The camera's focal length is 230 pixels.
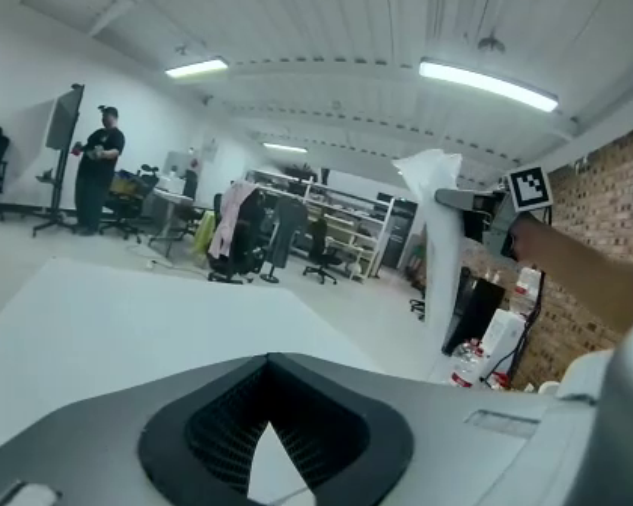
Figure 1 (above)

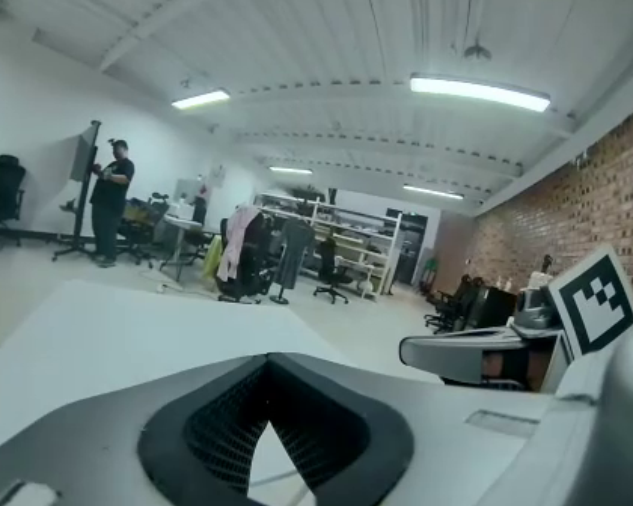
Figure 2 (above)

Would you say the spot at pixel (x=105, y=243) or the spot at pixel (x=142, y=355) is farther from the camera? spot at pixel (x=105, y=243)
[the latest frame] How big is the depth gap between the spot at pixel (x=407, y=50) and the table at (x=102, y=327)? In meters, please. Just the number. 1.23
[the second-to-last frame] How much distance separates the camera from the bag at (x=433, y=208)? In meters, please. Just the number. 0.42
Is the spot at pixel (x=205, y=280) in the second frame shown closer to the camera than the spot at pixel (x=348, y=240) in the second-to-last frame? yes
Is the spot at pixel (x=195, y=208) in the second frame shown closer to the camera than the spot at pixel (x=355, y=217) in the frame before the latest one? yes
